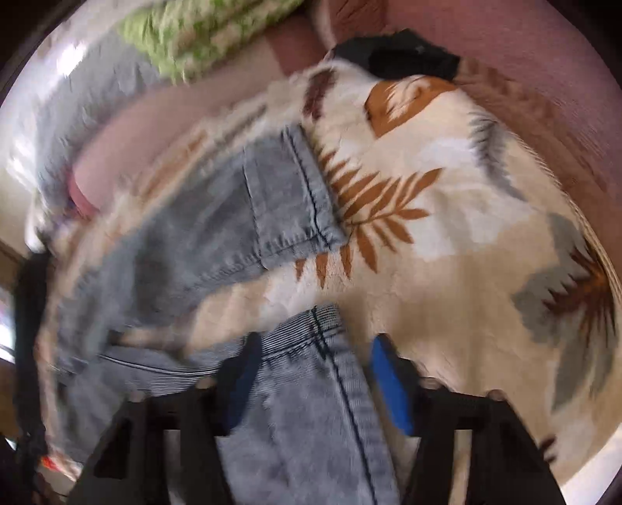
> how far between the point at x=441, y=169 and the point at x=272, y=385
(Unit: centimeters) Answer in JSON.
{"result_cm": 19}
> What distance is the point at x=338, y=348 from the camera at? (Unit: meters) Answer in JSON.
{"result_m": 0.12}
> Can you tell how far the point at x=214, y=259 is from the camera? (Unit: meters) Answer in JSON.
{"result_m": 0.19}
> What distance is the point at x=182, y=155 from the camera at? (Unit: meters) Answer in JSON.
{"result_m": 0.33}
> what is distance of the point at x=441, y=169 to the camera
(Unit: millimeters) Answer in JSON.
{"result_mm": 155}
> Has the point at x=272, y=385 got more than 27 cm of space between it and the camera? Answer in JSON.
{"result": false}
